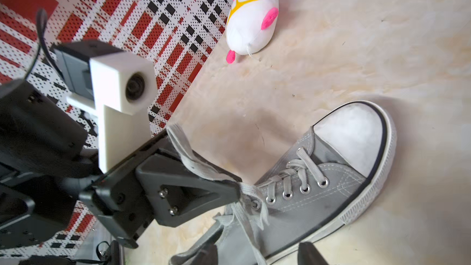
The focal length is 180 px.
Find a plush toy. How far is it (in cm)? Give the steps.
Position in the image: (254, 11)
Endpoints: (226, 28), (274, 28)
Size in pixels = 274 - 226 = 48 px
Actual size ≈ 9.5 cm
Depth = focal length × actual size / size in pixels = 180 × 9.5 / 48 = 35.6 cm
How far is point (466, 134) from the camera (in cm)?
14.6
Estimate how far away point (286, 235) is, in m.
0.170
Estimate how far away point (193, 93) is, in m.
0.526
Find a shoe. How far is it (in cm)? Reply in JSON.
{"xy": [322, 184], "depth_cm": 16.4}
